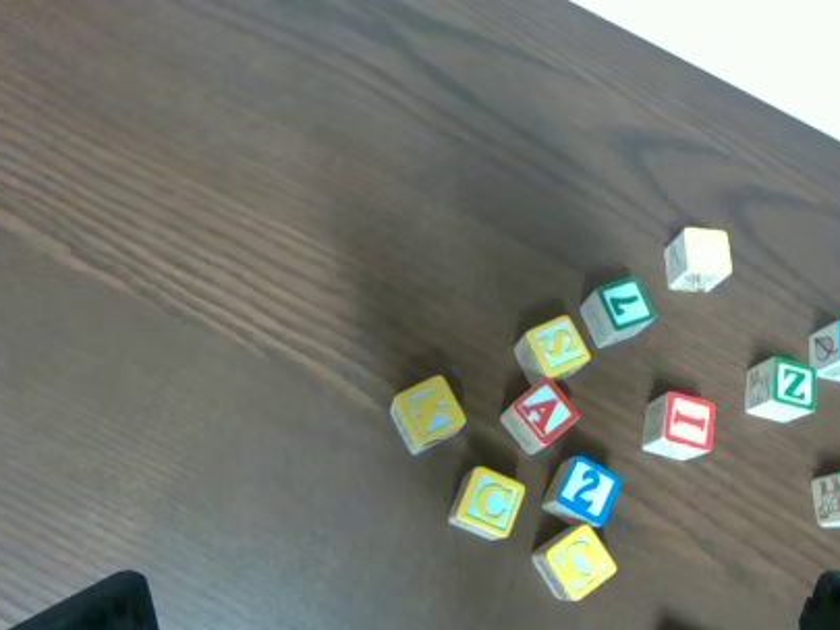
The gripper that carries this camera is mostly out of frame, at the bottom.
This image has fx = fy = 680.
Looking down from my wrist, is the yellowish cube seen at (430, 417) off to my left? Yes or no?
yes
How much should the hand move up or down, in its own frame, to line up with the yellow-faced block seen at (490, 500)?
14.4 centimeters down
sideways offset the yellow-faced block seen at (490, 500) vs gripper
0.9 centimeters right
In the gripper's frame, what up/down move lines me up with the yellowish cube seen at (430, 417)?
10.8 centimeters down
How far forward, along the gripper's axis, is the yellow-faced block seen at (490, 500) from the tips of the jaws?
approx. 21.9 centimeters
